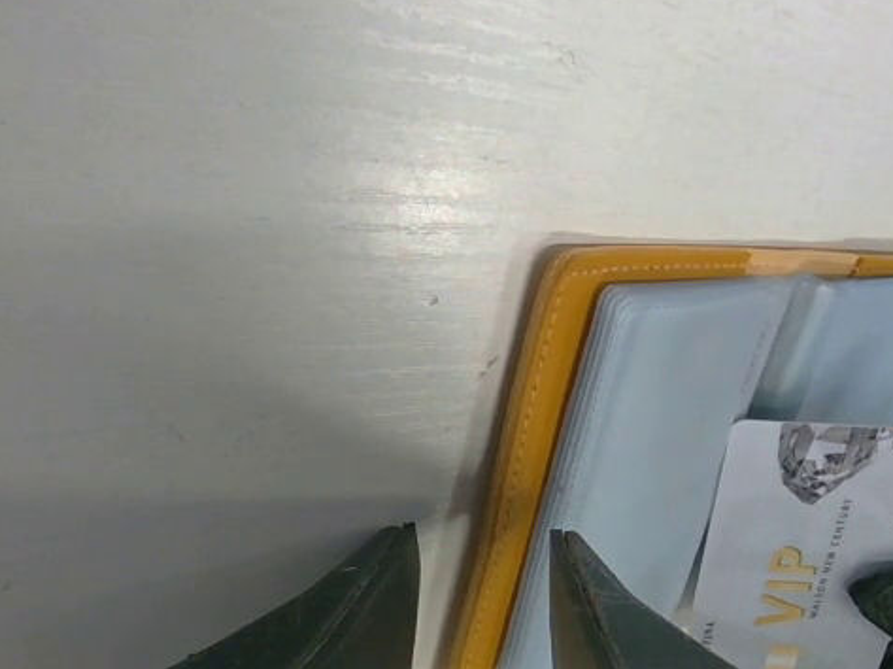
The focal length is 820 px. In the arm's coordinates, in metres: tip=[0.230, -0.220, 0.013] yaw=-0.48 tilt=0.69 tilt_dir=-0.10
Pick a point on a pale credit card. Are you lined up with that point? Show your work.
Pale credit card: pixel (827, 488)
Going straight down, the gripper lands at: (451, 513)
Error right in the picture ≈ 0.092 m
Error up in the picture ≈ -0.024 m (measured parallel to the ground, though from here the point appears above the landing spot)
Picture right, in the arm's axes = (cos(yaw), sin(yaw)) = (cos(-0.48), sin(-0.48)) = (0.887, -0.462)
Picture up, in the arm's axes = (-sin(yaw), cos(yaw)) = (0.462, 0.887)
Move = error right × picture right + error up × picture up = 0.092 × (0.887, -0.462) + (-0.024) × (0.462, 0.887) = (0.071, -0.064) m
Goal = tip + move = (0.230, -0.220) + (0.071, -0.064) = (0.301, -0.284) m
Length of the move = √(0.071² + (-0.064)²) = 0.096 m
Lined up (within 0.02 m)? 0.096 ≥ 0.02, so no
